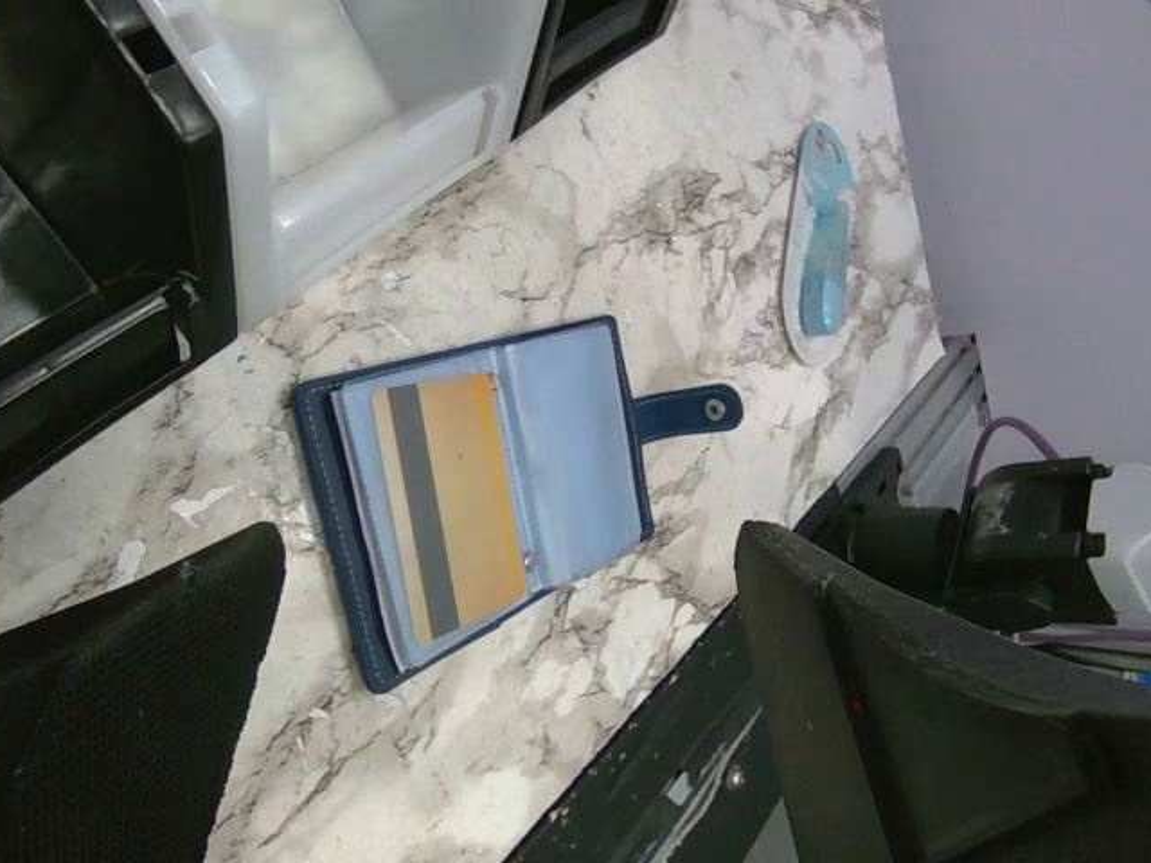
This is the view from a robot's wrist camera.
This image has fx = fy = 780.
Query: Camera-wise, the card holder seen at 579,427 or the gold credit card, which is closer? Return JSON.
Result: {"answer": "gold credit card"}
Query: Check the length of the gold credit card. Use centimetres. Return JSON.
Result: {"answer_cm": 8.5}
